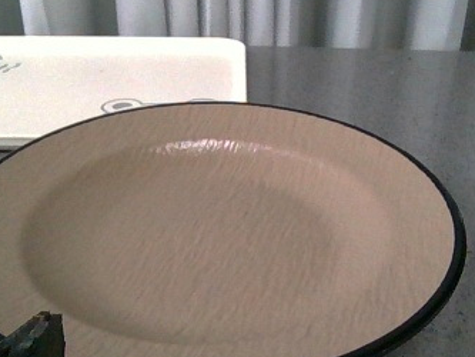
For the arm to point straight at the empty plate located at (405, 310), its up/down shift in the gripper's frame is 0.060 m down.
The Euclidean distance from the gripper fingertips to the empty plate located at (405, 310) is 0.108 m.
